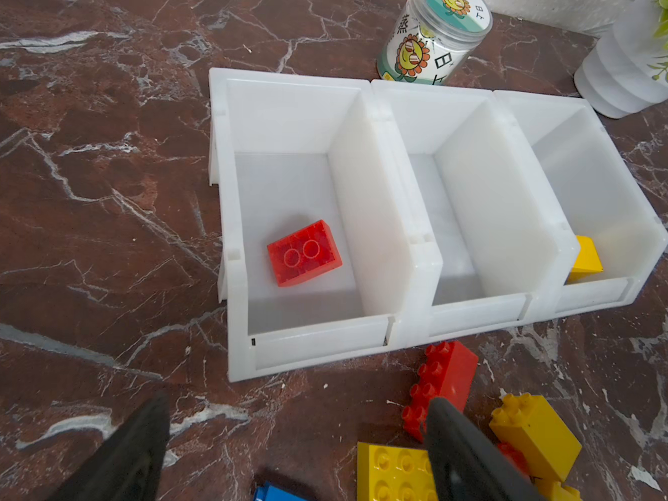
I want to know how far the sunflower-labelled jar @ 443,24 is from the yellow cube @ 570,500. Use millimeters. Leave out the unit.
366
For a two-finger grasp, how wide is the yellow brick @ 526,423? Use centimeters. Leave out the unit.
3.6
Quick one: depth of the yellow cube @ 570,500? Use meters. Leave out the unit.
0.236
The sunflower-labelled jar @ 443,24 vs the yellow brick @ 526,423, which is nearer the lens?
yellow brick
